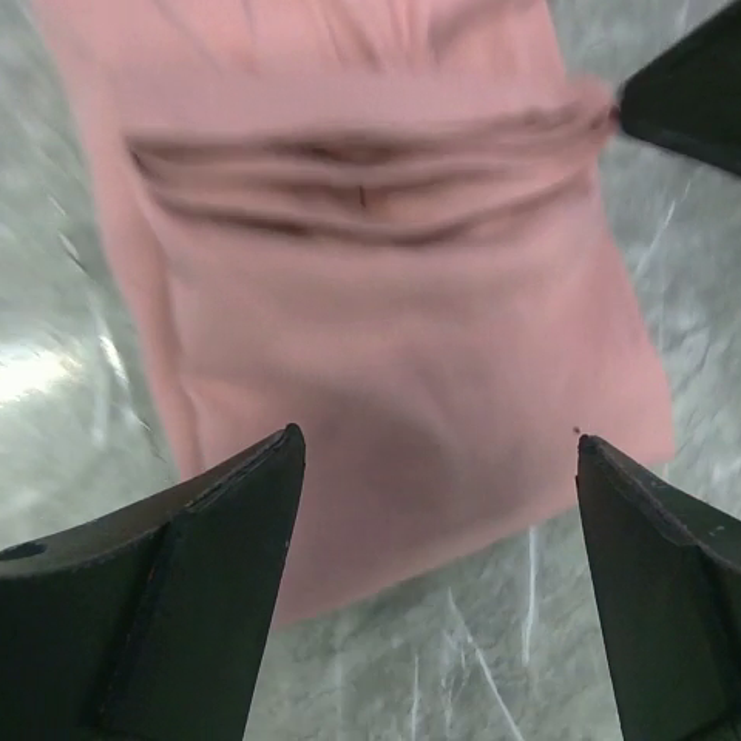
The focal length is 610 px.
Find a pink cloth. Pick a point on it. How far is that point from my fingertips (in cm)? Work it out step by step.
Where the fingertips would meet: at (438, 446), depth ≈ 14.9 cm
Pink cloth: at (360, 247), depth ≈ 19.8 cm
Forward = object depth - fingertip depth = 19.8 - 14.9 = 4.9 cm
Right of the fingertips ≈ -2.8 cm
Down from the fingertips ≈ -5.9 cm
Straight-line distance = √(forward² + right² + down²) = √(4.9² + (-2.8)² + (-5.9)²) = 8.2 cm
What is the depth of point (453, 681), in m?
0.23
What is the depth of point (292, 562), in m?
0.20
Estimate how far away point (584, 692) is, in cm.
26.1
